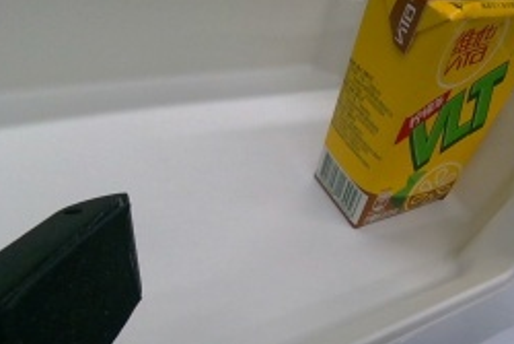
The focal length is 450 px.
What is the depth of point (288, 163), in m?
0.241
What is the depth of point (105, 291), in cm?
7.8
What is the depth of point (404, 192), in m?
0.216
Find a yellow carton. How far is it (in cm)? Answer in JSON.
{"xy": [430, 93], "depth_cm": 17.3}
